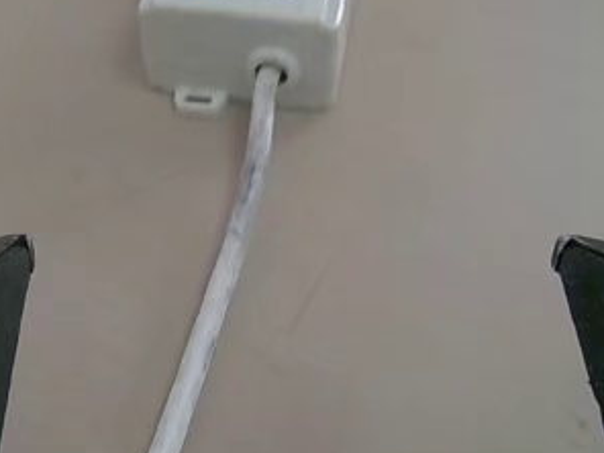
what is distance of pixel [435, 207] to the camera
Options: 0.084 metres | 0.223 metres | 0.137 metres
0.223 metres
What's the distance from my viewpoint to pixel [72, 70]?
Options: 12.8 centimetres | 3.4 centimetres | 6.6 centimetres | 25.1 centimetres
25.1 centimetres
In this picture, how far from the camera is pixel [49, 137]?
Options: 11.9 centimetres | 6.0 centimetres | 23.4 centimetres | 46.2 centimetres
23.4 centimetres
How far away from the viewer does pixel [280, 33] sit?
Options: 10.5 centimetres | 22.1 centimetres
22.1 centimetres
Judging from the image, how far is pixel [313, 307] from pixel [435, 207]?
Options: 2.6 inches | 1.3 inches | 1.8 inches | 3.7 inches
1.8 inches
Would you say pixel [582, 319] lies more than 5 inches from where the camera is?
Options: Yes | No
No
